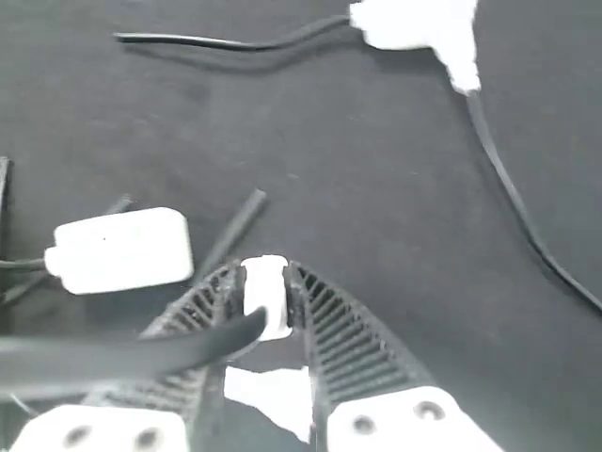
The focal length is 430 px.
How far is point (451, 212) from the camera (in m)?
0.210
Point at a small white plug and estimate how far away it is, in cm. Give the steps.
Position in the image: (267, 304)
Edges: (244, 299), (286, 297)
Size in the image = √((286 - 244)² + (299 - 297)²) = 42 px
Actual size ≈ 1.2 cm
Distance from the camera = focal length × actual size / size in the image = 430 × 1.2 / 42 = 12.3 cm
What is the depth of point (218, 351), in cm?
9.1
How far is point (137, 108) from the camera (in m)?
0.221
